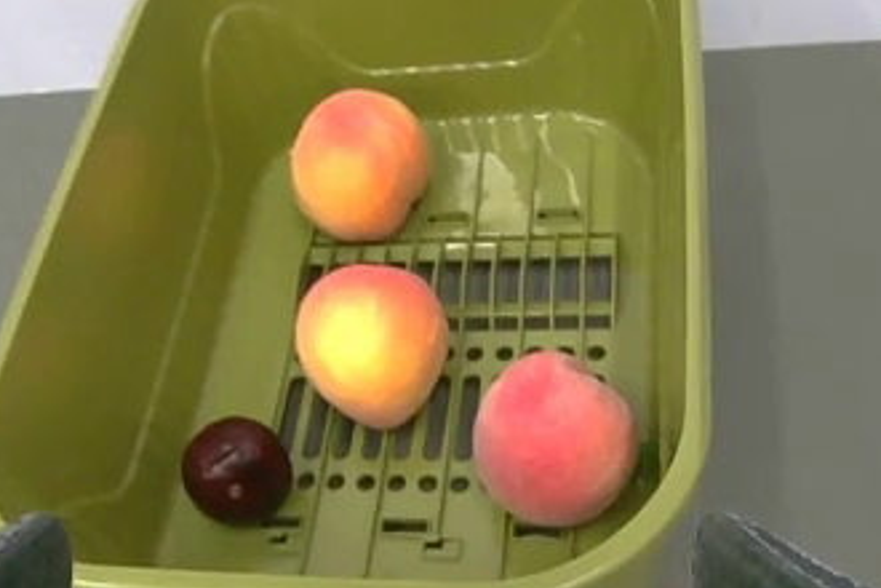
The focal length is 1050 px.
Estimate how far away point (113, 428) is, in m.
0.486
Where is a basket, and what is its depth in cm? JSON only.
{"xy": [521, 9], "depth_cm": 57.5}
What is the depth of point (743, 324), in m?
0.552
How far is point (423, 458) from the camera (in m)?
0.524
